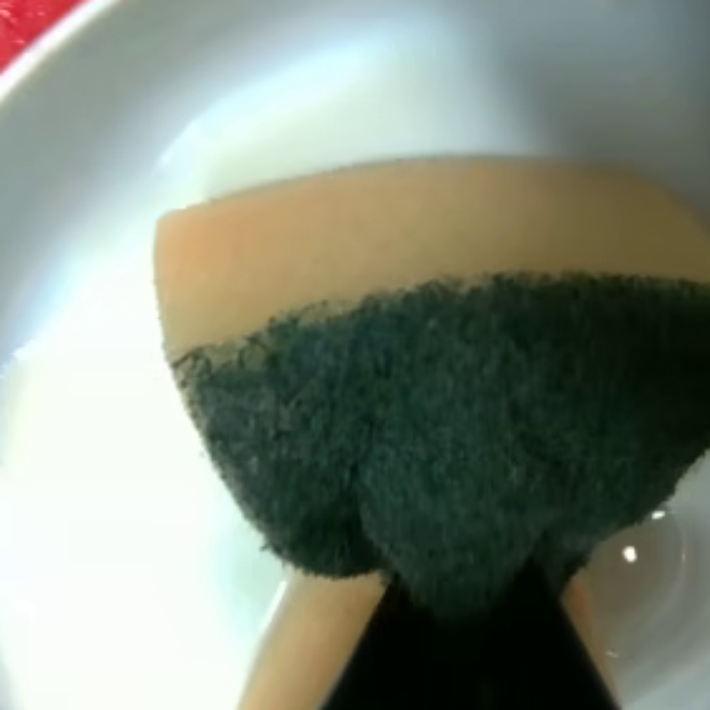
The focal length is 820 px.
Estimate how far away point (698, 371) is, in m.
0.081
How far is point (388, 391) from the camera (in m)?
0.075
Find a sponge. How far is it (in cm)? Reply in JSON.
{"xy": [464, 331], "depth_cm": 7.4}
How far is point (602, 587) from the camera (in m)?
0.121
